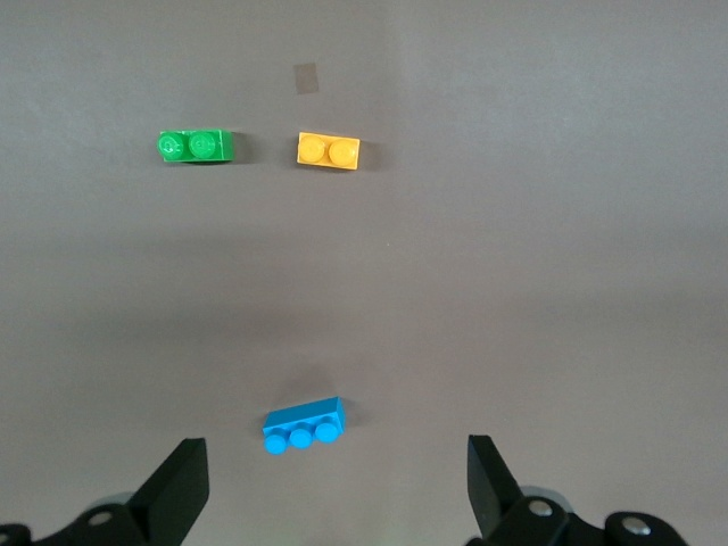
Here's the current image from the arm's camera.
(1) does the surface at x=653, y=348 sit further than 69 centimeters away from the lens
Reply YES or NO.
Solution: NO
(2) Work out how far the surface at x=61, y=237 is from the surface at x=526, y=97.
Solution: around 54.9 centimeters
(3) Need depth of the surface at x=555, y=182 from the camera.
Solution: around 49.8 centimeters
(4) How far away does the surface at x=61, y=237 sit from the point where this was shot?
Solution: around 50.9 centimeters
